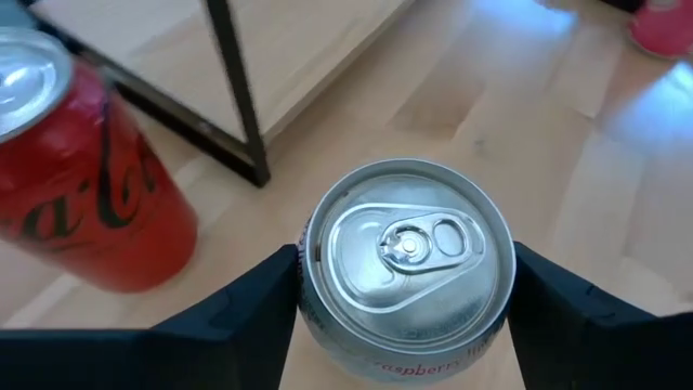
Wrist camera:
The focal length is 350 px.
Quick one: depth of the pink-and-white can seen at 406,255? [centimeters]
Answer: 8.7 cm or so.
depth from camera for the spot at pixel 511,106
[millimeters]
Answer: About 293 mm from the camera.
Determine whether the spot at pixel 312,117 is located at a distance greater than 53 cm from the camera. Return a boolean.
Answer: False
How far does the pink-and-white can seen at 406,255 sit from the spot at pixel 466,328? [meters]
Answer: Approximately 0.022 m.
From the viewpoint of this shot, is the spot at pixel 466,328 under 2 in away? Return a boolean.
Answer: False
